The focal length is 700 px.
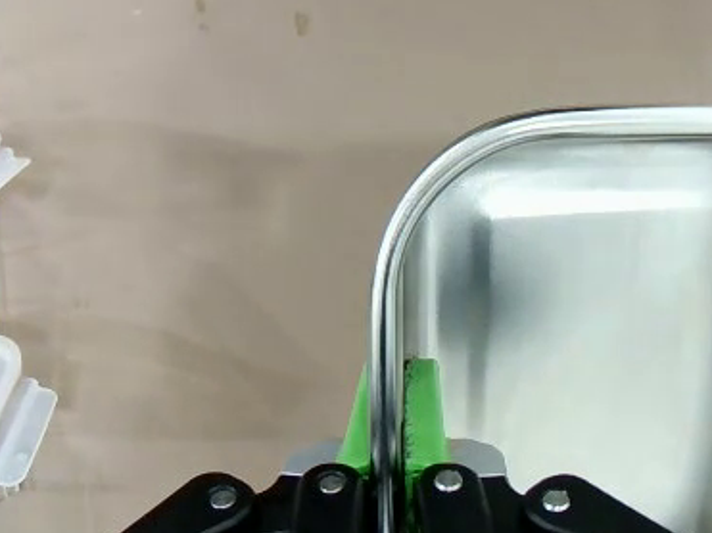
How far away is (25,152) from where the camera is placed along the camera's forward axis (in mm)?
375

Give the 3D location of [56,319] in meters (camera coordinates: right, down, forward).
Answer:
(-0.176, 0.033, 0.384)

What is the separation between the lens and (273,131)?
1.209 feet

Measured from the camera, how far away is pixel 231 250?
0.376 metres

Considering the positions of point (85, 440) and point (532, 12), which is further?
point (85, 440)

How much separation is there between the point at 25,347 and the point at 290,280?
169 mm

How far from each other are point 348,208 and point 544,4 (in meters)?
0.157

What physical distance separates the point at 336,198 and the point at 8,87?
0.687ft

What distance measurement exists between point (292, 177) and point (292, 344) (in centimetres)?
9.1

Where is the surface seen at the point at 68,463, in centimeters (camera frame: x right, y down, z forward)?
(-17.7, 12.3, 39.3)

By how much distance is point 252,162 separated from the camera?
0.371m

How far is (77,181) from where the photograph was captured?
37.5 cm

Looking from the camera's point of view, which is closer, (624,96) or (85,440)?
(624,96)

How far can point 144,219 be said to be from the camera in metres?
0.376

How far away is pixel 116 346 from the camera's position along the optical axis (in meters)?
0.384

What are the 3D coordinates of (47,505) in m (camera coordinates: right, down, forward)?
(-0.196, 0.155, 0.397)

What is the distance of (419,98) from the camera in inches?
14.34

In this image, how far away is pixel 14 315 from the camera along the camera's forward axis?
0.385 metres

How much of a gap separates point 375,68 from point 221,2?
3.70 inches

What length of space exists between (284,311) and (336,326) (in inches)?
1.16
